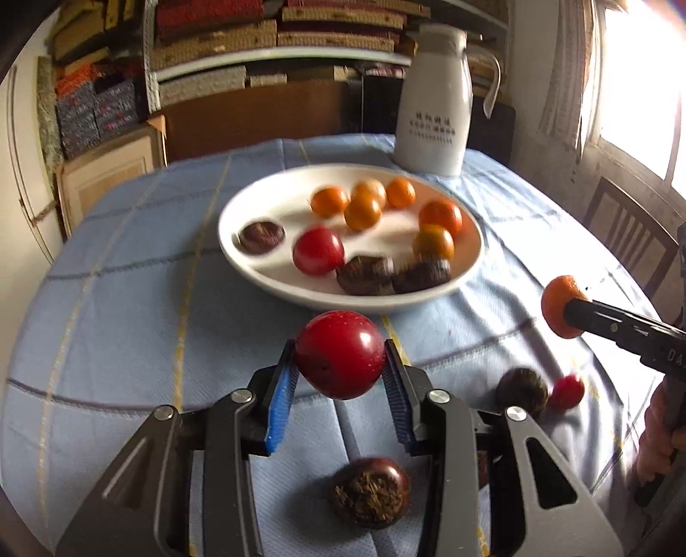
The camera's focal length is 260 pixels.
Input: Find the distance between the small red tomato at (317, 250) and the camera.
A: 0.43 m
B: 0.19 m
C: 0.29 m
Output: B: 0.19 m
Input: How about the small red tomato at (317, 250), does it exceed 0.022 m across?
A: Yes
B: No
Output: A: Yes
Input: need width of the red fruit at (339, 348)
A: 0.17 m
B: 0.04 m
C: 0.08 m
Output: B: 0.04 m
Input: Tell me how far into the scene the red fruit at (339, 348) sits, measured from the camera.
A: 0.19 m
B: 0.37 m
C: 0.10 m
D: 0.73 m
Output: C: 0.10 m
